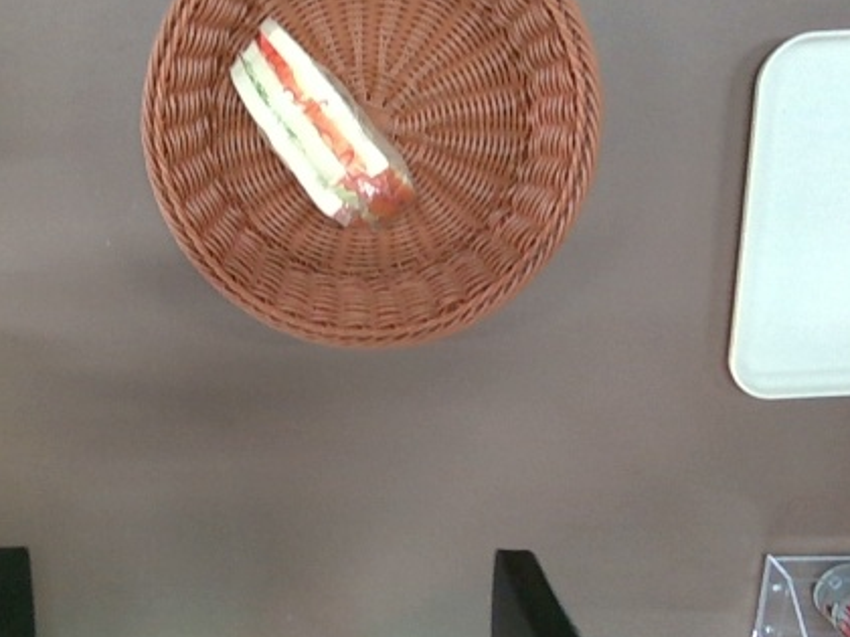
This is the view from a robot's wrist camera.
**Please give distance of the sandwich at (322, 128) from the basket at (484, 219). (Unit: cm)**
approximately 15.8 cm

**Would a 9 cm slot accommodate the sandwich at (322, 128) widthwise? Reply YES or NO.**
YES

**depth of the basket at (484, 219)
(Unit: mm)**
approximately 559 mm

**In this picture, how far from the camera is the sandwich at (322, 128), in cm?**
approximately 45.8 cm

